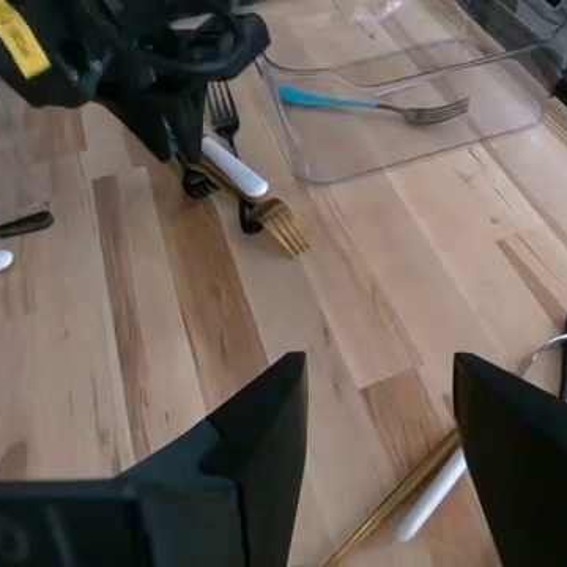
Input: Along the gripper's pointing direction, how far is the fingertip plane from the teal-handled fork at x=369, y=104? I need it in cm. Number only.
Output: 39.1
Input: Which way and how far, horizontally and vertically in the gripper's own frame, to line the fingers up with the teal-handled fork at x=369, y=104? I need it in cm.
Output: right by 1.5, up by 4.4
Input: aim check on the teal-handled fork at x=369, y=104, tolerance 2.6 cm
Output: No
